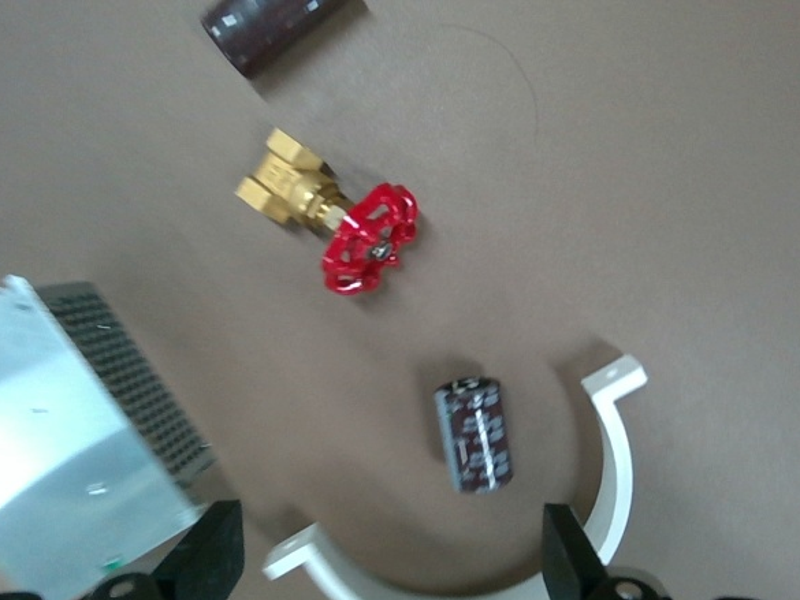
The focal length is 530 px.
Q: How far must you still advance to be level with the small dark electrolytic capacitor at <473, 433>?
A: 2.9 inches
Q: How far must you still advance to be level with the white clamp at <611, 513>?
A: 2.9 inches
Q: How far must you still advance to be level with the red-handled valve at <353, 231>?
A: 1.7 inches
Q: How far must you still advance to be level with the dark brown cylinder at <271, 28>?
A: 2.7 inches
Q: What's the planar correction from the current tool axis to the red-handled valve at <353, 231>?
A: Left by 0.7 inches, then up by 3.8 inches
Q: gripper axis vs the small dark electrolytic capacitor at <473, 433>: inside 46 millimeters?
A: Yes
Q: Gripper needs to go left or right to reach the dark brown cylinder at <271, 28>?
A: Left
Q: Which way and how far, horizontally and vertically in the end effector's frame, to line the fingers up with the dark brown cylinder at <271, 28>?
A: Left by 2.1 inches, then up by 7.2 inches
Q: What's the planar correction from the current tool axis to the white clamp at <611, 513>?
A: Right by 3.7 inches, then down by 1.0 inches
